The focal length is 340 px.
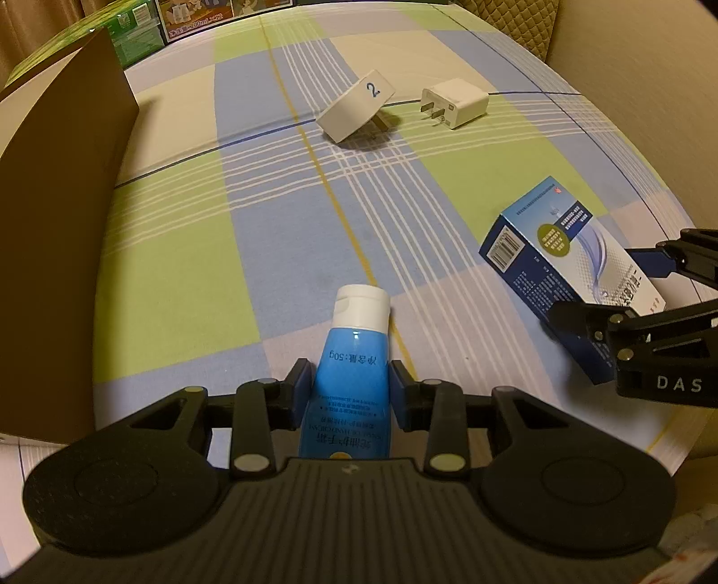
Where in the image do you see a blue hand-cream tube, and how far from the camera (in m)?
(352, 360), 0.141 m

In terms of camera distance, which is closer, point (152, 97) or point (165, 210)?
point (165, 210)

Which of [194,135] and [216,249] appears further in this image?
[194,135]

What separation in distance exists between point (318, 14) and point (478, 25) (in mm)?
258

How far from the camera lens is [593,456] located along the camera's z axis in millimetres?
51

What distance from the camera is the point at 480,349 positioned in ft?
0.575

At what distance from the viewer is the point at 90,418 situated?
0.145 metres

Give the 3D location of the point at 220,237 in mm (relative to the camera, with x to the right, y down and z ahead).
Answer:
(-87, -31, 209)

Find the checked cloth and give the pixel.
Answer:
[268,215]

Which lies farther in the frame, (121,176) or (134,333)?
(121,176)

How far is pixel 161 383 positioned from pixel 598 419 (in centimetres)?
26.3

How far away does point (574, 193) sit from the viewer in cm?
23.3

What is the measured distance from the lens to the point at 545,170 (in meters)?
0.244

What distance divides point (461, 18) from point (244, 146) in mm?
458

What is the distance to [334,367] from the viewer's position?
0.141m

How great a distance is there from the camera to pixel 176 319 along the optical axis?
182 millimetres

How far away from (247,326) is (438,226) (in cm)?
13.5

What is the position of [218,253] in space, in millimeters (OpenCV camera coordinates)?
(-85, -20, 204)

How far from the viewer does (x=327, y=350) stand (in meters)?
0.148

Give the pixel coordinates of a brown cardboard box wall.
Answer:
(58, 215)

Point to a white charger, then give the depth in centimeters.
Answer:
(455, 104), 24.2 centimeters
